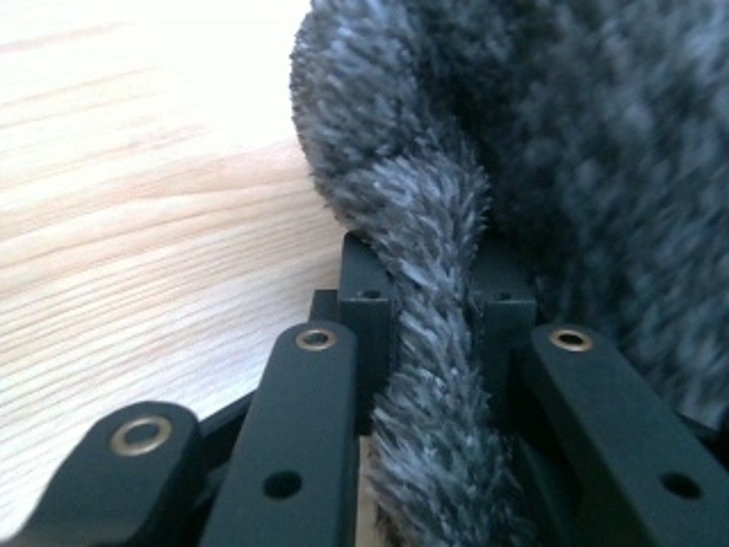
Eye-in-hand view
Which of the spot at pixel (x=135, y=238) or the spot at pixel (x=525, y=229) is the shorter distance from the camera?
the spot at pixel (x=525, y=229)
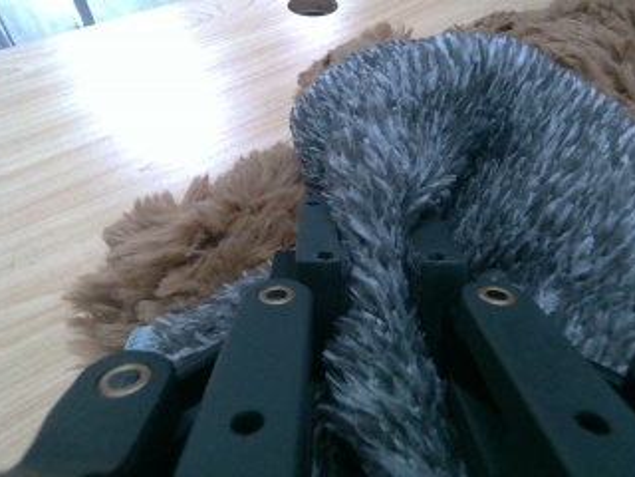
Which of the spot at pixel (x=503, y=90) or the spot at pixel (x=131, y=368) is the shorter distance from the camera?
the spot at pixel (x=131, y=368)
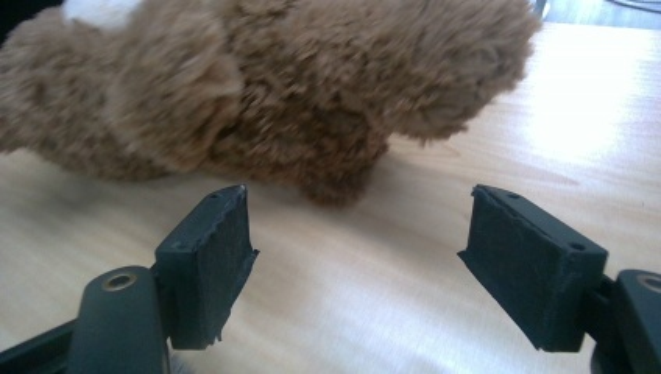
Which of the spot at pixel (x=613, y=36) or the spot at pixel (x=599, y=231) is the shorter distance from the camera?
the spot at pixel (x=599, y=231)
